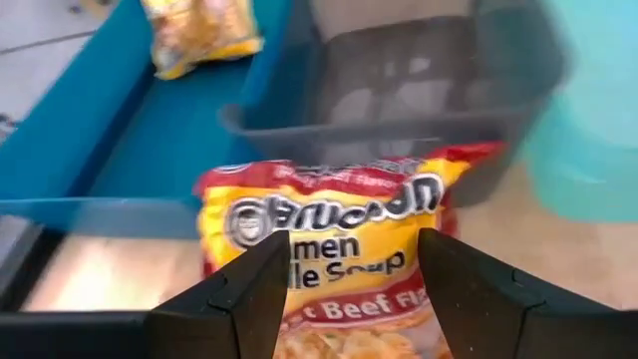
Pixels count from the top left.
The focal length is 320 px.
Question: Choose right or left: where are the gripper jaws relative to the packet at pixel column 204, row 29 in the photo?
(A) left
(B) right
Answer: B

Question: Spatially speaking, is the blue bin at pixel column 114, row 146 on the right-hand side of the gripper?
(A) No
(B) Yes
Answer: A

Question: On the screen, which way vertically is the blue bin at pixel column 114, row 146 from the packet? Up or down?
(A) down
(B) up
Answer: A

